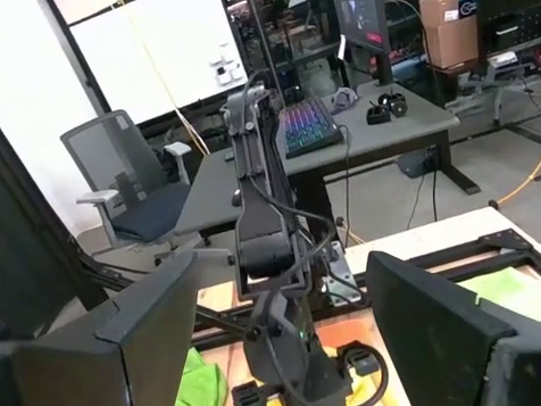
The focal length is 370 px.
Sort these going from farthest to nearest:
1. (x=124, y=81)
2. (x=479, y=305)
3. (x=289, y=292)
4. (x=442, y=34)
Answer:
(x=124, y=81)
(x=442, y=34)
(x=289, y=292)
(x=479, y=305)

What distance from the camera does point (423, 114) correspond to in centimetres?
101.3

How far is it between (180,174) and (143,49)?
4.551 ft

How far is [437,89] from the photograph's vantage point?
257.9 centimetres

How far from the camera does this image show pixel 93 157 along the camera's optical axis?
2279mm

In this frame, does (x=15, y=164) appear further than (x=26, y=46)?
No

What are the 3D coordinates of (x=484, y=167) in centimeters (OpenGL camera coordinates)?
(149.7, 24.7, -264.9)

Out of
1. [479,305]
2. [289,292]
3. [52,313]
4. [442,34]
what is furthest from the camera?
[52,313]

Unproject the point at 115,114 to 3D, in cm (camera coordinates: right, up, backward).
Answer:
(-107.6, 61.4, -248.2)

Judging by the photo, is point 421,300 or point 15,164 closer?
point 421,300

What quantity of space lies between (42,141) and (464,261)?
3.10 metres

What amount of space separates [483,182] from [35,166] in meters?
3.27

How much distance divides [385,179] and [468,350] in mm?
3025

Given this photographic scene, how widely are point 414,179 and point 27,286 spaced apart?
2.87m

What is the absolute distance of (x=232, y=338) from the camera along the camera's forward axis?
2.253 ft

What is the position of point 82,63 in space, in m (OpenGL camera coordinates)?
(-1.663, 1.234, -3.141)

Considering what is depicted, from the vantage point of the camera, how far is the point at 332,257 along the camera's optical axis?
0.76 m

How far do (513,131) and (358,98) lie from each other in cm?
231.1

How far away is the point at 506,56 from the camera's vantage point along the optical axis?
2160mm

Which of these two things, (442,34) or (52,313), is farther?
(52,313)

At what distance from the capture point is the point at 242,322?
0.68m

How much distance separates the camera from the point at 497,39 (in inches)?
81.64

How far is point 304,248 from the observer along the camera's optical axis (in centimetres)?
43.3
